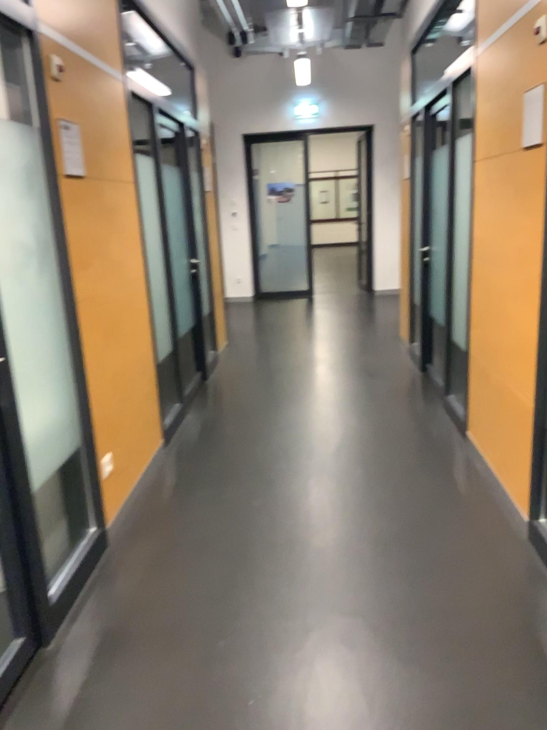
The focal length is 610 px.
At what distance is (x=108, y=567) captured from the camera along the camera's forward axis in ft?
8.25

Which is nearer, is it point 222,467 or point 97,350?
point 97,350

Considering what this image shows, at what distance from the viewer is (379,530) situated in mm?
2666

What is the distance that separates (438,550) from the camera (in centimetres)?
249

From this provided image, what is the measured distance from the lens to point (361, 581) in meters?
2.31

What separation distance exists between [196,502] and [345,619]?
1126mm

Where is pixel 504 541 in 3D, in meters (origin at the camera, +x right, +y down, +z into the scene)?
(0.96, 0.77, 2.53)

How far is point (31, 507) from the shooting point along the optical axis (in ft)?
6.66

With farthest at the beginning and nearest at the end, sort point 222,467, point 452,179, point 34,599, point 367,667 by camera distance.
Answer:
point 452,179, point 222,467, point 34,599, point 367,667

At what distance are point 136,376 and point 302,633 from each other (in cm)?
176

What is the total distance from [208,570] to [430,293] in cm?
250

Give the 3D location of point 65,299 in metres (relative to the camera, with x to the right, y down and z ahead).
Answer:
(-0.82, -0.23, 2.42)

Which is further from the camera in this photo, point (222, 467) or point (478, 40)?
point (222, 467)

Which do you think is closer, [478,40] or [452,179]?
[478,40]

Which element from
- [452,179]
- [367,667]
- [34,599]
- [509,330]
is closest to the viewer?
[367,667]

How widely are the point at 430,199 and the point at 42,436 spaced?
119 inches

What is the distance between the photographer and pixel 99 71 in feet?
9.14

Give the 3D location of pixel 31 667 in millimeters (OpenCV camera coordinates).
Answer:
(-786, 1012, 1989)

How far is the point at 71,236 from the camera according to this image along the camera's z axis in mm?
2539

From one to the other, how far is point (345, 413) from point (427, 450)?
0.80m

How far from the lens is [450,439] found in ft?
11.8

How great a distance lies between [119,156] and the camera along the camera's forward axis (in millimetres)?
2912

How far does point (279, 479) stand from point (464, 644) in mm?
1420
